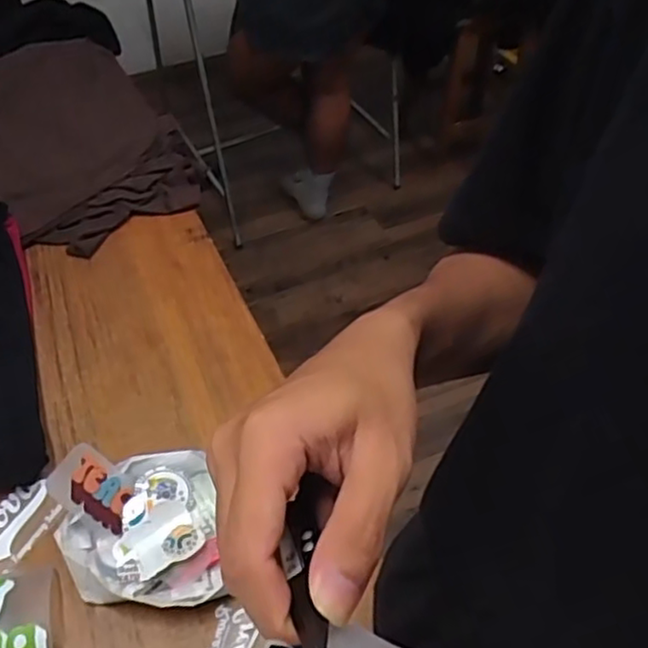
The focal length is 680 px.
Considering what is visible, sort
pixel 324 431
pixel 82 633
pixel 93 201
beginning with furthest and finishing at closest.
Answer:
pixel 93 201, pixel 82 633, pixel 324 431

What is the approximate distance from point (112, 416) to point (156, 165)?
469 mm

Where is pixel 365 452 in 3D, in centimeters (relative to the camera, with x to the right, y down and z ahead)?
(1.4, 4.6, 24.2)

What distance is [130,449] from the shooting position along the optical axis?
2.616ft

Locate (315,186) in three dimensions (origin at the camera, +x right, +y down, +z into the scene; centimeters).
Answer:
(-3.2, -43.6, 216.6)

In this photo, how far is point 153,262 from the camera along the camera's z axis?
0.993m

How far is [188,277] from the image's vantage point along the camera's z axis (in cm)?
97.3

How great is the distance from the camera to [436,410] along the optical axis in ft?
1.245

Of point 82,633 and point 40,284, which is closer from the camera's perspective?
point 82,633

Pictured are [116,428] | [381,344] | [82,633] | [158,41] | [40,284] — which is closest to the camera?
[381,344]

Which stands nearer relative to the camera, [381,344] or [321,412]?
[321,412]

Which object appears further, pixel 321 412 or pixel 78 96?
pixel 78 96

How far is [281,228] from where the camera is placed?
7.358ft

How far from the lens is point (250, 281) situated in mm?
2077

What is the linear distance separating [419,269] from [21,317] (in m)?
1.402

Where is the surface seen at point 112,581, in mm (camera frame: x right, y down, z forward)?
(-218, 265, 670)

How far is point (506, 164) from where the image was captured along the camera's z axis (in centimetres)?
39.5

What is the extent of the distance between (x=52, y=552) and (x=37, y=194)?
58.3 cm

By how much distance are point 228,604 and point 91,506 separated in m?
0.175

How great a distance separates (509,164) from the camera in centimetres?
39.4

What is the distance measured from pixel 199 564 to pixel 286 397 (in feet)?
1.662

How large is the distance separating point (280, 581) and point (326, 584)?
15 mm

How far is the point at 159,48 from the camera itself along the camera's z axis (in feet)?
8.560
